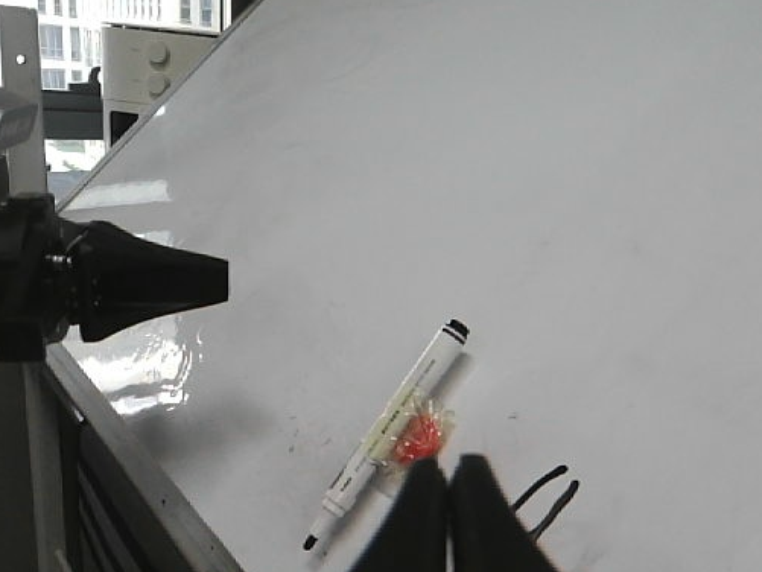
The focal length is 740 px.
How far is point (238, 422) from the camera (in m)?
0.476
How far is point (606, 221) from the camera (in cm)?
41.2
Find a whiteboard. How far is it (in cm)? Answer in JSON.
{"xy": [647, 169], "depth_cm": 41.9}
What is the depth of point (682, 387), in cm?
33.1
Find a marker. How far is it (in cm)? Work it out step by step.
Location: (444, 349)
Edge pixels: (305, 550), (461, 323)
Span in the image = sqrt((461 - 305)^2 + (550 - 323)^2) = 275 px
Physical span: about 14.2 cm
Distance = focal length * physical span / span in the image = 740 * 14.2 / 275 = 38.2 cm
